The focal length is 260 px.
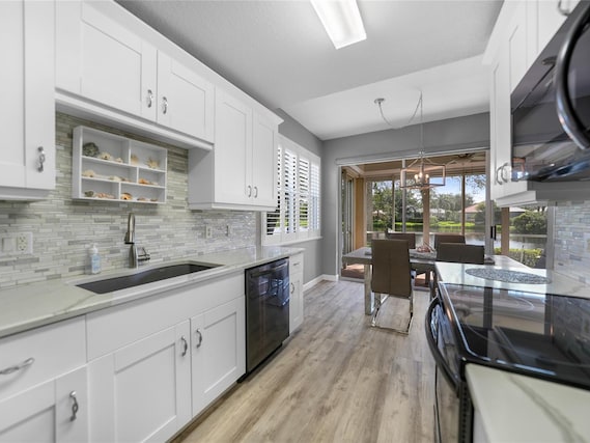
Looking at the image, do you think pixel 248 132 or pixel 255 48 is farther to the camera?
pixel 248 132

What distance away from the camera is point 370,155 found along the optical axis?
14.5ft

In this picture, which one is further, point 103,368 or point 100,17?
point 100,17

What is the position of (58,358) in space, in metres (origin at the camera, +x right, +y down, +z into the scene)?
(-0.85, 0.49, 0.93)

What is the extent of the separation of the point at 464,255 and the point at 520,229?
1.78 metres

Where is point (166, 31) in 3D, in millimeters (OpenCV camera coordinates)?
(-890, -1311, 1791)

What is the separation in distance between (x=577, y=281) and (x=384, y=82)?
2356 millimetres

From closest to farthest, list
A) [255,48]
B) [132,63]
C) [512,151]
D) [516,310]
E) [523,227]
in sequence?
1. [516,310]
2. [512,151]
3. [132,63]
4. [255,48]
5. [523,227]

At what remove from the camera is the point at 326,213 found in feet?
15.9

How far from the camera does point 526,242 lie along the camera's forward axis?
141 inches

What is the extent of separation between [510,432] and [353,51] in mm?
2217

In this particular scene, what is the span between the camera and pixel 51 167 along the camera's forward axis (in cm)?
115

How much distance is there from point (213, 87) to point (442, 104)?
2.91m

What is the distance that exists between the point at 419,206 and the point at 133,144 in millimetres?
5402

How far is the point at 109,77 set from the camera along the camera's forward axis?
4.47 feet

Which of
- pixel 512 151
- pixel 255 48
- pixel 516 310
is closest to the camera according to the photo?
pixel 516 310

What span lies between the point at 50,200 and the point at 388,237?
3.83 m

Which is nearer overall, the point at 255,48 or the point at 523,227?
the point at 255,48

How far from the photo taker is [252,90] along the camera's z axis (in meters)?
2.62

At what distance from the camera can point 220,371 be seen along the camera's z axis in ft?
5.47

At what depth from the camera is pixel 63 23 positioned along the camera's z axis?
1186mm

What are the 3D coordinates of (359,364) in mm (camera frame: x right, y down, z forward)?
(539, 1204, 2200)

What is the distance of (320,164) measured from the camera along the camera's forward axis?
4861 mm
